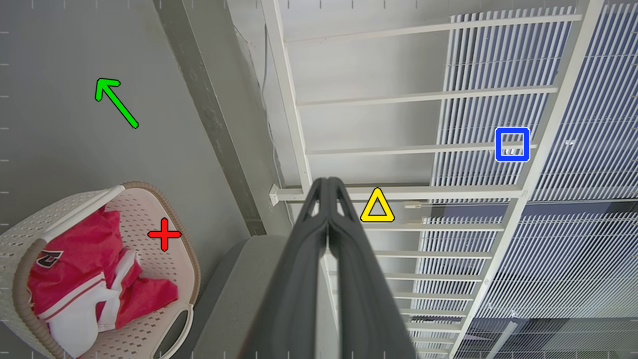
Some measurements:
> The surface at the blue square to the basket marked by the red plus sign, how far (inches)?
40.5in
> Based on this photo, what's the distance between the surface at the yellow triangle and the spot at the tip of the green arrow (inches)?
44.0in
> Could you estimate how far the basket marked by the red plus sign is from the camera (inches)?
18.2in
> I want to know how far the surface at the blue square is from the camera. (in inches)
31.5in
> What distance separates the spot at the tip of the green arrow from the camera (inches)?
17.6in
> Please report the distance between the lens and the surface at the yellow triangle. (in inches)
48.7in
